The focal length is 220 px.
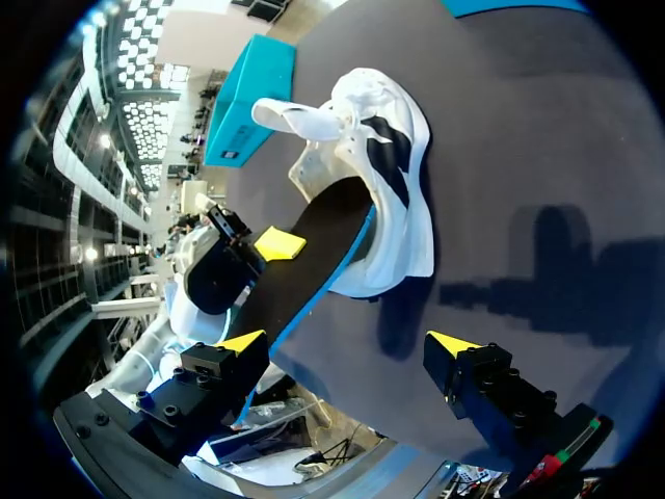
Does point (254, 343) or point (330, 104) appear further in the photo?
point (330, 104)

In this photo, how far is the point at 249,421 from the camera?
1.661m

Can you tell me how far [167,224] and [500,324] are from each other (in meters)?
8.355

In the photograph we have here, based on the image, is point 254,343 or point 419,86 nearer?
point 254,343

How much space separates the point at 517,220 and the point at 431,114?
152 millimetres

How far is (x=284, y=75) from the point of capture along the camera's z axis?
39.5 cm

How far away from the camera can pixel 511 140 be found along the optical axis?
146 millimetres

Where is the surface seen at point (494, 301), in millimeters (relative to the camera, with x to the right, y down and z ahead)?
(144, 46, 176)

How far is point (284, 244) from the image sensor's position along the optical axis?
0.174m

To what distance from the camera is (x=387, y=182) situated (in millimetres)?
173

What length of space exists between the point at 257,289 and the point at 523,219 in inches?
9.53

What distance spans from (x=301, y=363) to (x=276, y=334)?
1.267ft

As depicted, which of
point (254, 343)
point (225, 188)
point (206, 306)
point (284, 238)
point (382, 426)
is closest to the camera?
point (254, 343)

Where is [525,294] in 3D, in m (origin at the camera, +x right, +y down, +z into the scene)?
(0.167, 0.037, 0.153)

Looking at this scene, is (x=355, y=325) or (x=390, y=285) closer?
(x=390, y=285)

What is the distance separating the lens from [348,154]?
0.156 meters

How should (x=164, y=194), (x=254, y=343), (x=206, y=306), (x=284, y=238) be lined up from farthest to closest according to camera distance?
(x=164, y=194)
(x=206, y=306)
(x=284, y=238)
(x=254, y=343)

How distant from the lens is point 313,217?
20.4 cm

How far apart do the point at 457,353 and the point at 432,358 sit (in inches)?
0.97

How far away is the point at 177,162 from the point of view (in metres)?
5.512

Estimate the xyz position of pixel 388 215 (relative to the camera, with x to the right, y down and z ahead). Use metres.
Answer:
(0.032, -0.032, 0.169)

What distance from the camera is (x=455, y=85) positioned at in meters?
0.173

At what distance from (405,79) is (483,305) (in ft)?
0.965
